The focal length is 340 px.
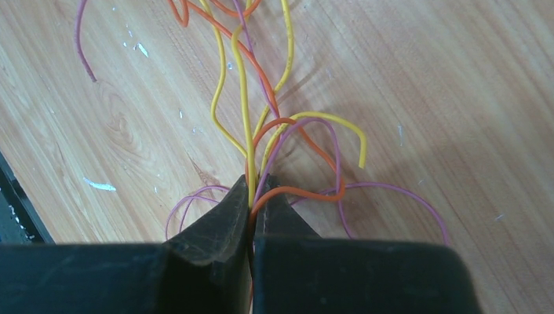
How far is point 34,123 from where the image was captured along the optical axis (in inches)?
9.53

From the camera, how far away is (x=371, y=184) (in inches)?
5.13

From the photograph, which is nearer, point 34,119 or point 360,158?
point 360,158

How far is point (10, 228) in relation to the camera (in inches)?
12.63

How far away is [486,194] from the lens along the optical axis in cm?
11.2

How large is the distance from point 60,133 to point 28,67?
0.050 meters

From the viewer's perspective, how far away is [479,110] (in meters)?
0.105

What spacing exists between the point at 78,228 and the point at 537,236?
28.2 centimetres

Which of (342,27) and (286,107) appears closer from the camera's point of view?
(342,27)

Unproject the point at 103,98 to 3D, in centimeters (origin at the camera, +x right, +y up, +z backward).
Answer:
(-10.2, 3.4, -19.3)

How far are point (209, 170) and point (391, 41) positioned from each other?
0.338 feet

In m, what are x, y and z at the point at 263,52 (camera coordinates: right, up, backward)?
(-0.006, 0.042, -0.134)

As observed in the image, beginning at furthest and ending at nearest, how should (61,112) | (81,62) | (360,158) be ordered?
(61,112), (81,62), (360,158)

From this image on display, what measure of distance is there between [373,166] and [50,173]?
245mm

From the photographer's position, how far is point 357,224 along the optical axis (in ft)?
0.456

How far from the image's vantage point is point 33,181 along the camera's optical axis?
27.1 cm

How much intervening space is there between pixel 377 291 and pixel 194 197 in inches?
6.32

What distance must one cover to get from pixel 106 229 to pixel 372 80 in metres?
0.211

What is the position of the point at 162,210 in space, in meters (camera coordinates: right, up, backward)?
(-0.068, -0.032, -0.199)

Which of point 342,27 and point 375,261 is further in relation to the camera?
point 342,27

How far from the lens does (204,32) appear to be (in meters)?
0.145

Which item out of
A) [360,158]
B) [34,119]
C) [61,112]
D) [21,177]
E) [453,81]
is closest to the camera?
[453,81]

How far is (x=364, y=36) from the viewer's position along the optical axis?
114mm
